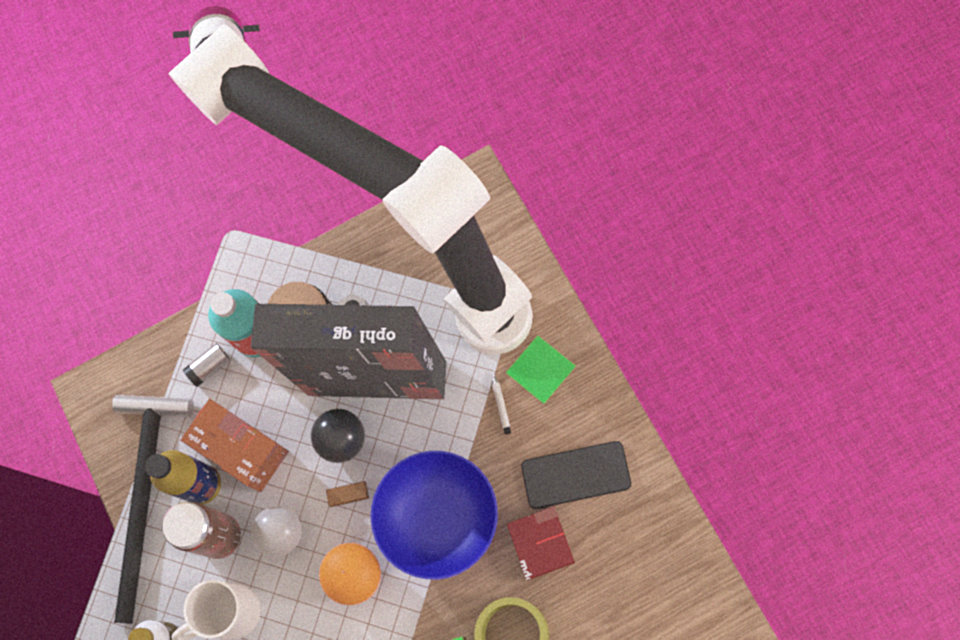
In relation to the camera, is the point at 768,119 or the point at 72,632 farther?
the point at 768,119

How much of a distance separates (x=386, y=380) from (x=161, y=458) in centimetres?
30.2

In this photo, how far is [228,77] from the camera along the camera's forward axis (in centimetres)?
147.7

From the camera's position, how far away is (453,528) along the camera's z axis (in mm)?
1713

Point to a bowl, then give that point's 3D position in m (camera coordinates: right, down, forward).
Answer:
(434, 515), at (-0.062, 0.266, 1.720)

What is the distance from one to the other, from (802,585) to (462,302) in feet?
3.872

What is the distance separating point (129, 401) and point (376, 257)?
0.404 metres

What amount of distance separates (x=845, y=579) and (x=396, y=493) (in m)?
1.147

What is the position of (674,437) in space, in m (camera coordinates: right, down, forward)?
(0.396, 0.239, 2.572)

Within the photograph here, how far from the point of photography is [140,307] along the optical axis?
277.3 centimetres

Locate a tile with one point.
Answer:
(540, 369)

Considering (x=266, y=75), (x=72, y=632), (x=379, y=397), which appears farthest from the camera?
(x=72, y=632)

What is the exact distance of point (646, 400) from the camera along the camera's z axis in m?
2.598

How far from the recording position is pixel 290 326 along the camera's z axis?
59.46 inches

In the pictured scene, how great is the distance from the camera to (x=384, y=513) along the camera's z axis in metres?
1.702

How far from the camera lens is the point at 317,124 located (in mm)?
1430

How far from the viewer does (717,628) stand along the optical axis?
1.647 m

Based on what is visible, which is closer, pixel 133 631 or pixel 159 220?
pixel 133 631

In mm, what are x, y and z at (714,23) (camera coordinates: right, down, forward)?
(519, -656, 2800)
